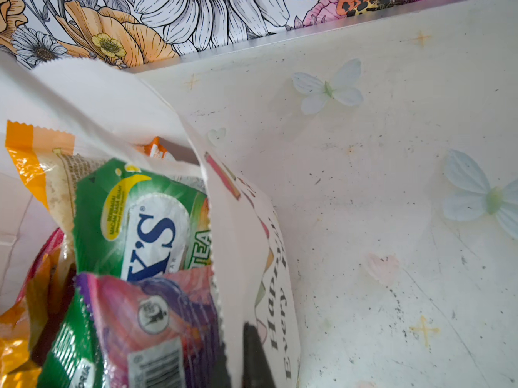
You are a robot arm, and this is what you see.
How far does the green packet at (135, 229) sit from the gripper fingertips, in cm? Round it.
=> 8 cm
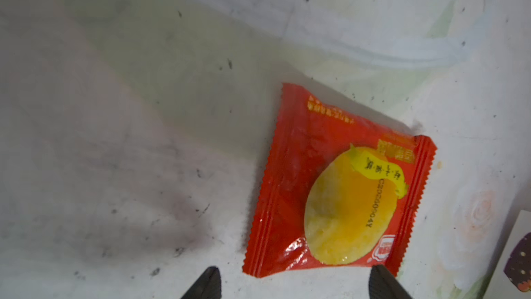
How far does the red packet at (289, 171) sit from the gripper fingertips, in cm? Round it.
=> 4 cm
